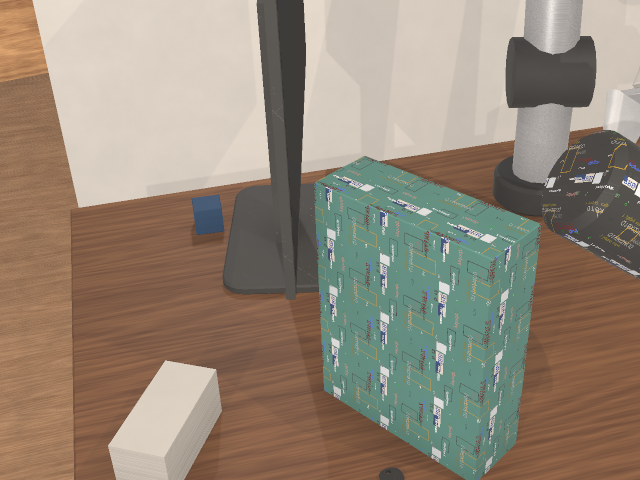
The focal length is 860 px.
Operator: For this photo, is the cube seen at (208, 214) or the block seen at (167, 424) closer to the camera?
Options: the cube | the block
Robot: the block
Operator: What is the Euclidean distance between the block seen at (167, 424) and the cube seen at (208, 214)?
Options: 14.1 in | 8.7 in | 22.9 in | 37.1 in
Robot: 14.1 in
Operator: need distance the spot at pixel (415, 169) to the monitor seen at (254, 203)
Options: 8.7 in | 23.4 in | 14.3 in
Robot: 8.7 in
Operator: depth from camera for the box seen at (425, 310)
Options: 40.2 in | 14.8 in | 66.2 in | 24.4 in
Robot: 24.4 in
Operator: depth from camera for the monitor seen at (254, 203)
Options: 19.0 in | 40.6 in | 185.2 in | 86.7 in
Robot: 40.6 in
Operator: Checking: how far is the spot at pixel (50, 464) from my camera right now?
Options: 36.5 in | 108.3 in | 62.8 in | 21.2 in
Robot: 62.8 in
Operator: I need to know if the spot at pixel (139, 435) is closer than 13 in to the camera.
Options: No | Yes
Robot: No
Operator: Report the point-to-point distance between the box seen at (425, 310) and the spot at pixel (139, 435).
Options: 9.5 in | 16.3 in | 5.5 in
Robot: 9.5 in
